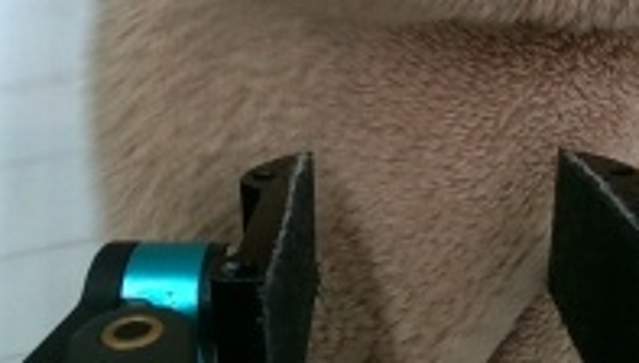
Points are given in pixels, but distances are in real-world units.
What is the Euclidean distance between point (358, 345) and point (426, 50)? 49 mm
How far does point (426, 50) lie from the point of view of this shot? 114 mm
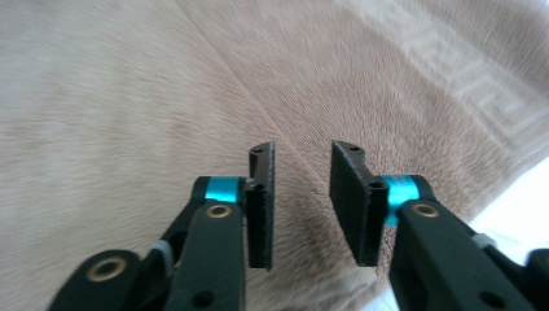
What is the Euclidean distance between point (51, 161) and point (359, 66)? 205 mm
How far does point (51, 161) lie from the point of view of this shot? 175 mm
